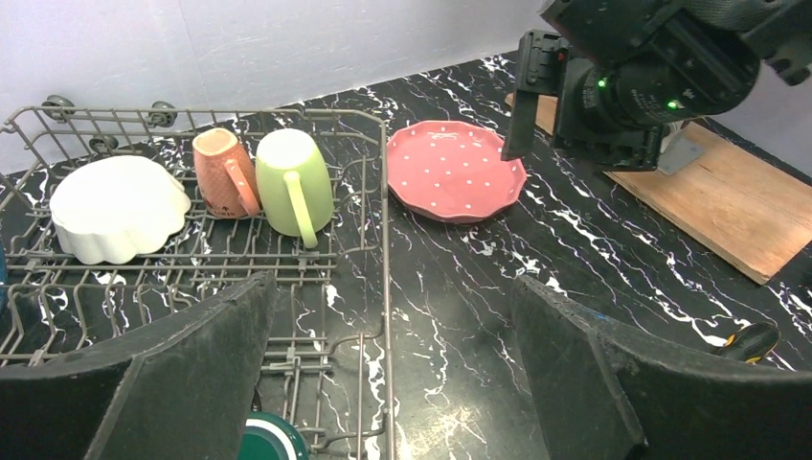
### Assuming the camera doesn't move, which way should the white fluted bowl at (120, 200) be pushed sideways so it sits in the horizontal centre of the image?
Right

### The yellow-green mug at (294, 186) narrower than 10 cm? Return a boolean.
True

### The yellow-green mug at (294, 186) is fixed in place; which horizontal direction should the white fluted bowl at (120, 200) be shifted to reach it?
Right

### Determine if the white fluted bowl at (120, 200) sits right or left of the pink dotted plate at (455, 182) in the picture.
Left

